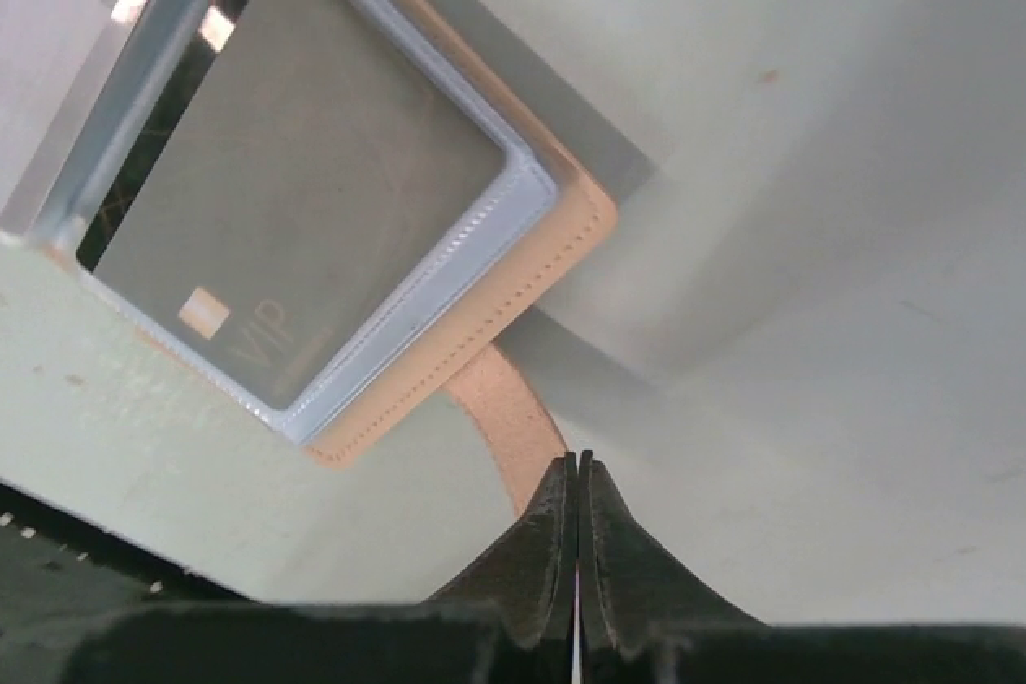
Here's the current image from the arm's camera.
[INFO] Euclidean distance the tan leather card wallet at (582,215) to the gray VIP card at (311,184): 5.1 centimetres
